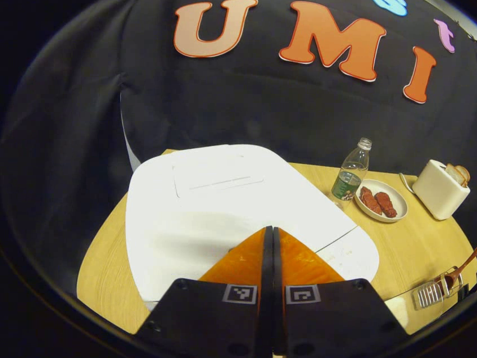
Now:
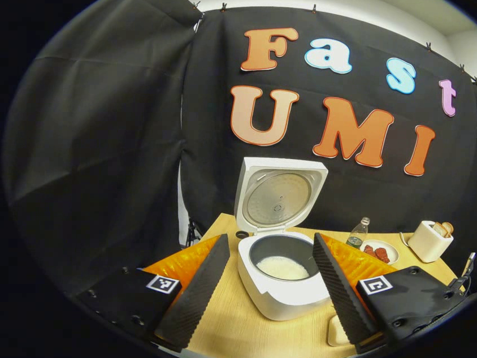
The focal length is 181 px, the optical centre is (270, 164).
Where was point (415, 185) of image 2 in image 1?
[416, 114]
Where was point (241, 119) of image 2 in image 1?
[185, 35]
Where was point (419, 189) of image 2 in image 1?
[421, 121]
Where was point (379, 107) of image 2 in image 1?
[366, 17]
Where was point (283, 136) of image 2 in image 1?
[238, 41]
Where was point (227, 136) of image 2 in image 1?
[172, 58]
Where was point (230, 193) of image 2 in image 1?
[184, 125]
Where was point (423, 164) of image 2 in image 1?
[424, 90]
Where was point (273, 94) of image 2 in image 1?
[225, 3]
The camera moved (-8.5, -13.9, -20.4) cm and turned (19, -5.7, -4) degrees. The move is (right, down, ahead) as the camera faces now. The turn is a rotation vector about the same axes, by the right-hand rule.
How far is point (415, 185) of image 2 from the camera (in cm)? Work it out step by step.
Match in image 1: (416, 114)
Lens distortion: too large to triangulate
Estimated depth ≈ 75.2 cm
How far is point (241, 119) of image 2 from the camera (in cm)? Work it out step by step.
Match in image 1: (185, 35)
Lens distortion: too large to triangulate
Estimated depth ≈ 82.4 cm
